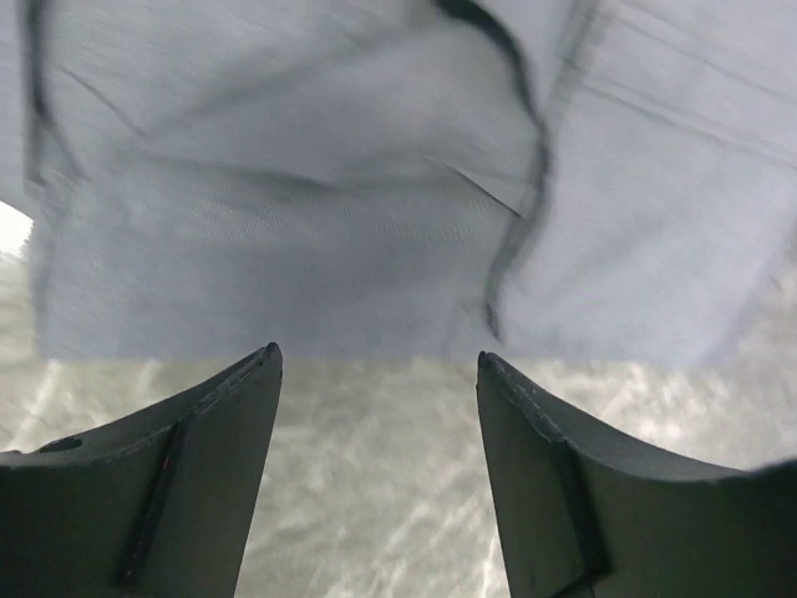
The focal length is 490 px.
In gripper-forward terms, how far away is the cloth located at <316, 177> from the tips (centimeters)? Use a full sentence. Looking down the gripper's axis, the fingertips are behind the cloth located at <316, 177> by 8 centimeters.
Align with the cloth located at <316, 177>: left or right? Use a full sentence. To bring the tool in line with the cloth located at <316, 177>, nudge it left.
